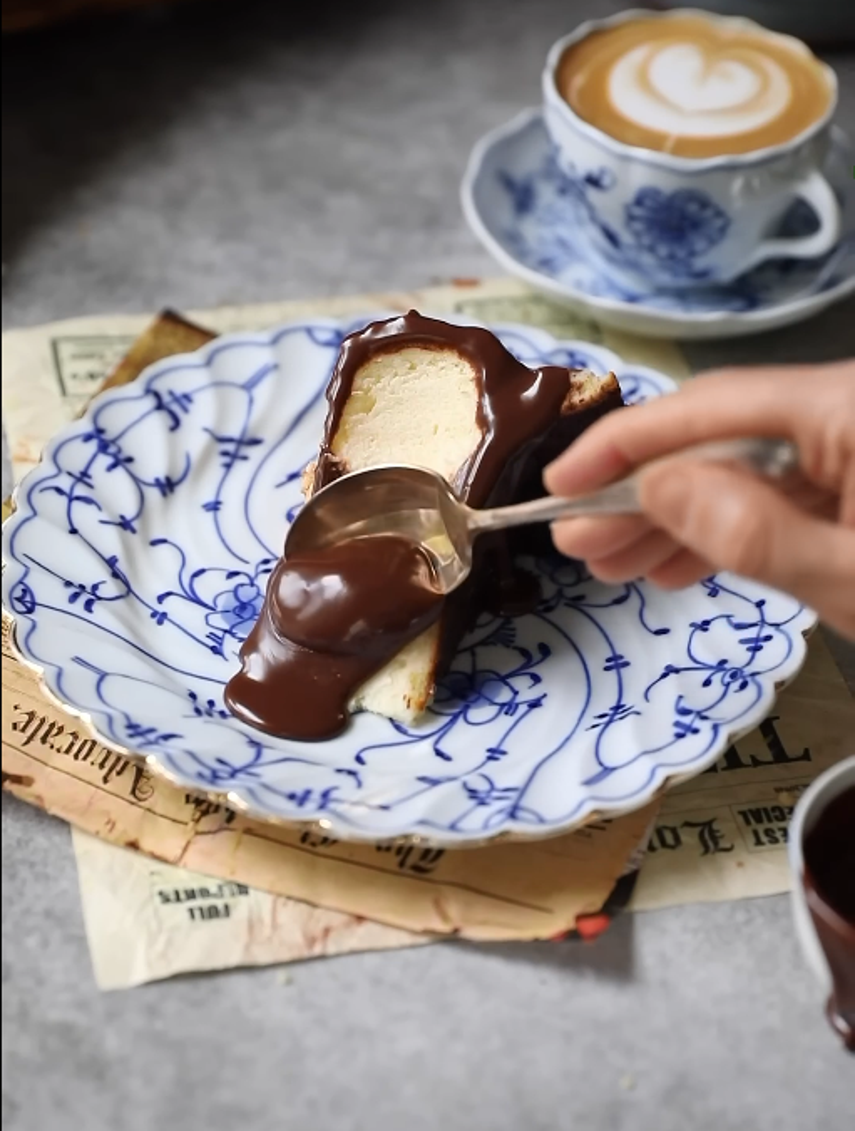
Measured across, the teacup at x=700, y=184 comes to nine centimetres.
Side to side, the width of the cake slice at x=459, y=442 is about six centimetres.
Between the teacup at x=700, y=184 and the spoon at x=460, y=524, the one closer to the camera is the spoon.
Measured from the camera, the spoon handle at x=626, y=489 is forty-four centimetres away.
